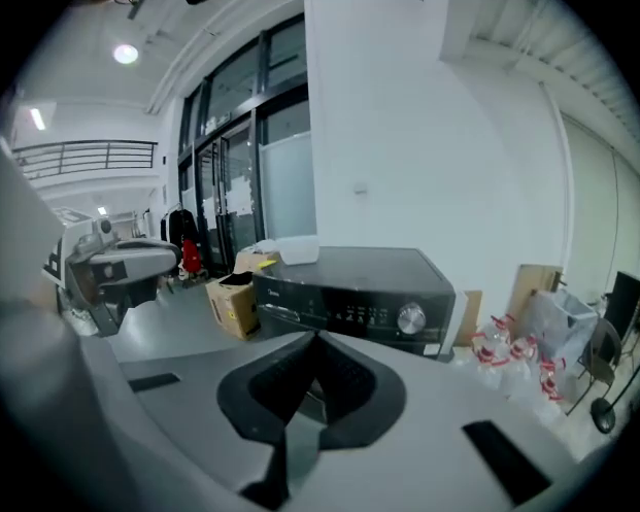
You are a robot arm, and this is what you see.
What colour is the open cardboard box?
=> Brown
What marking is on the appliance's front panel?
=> Small white lettering and symbols
Which is nearer to the camera, would you say: the spot at (x=238, y=306) or the silver knob at (x=410, y=320)?
=> the silver knob at (x=410, y=320)
Give me the direct distance from the spot at (x=238, y=306) to the silver knob at (x=410, y=320). Roughly is fine.
=> about 1.24 m
Given the spot at (x=223, y=256) and the spot at (x=436, y=144), return the one closer to the camera.
=> the spot at (x=436, y=144)
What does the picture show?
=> A robot gripper faces a dark front-loading appliance against a white wall, with a cardboard box, glass doors and bagged items around the room.
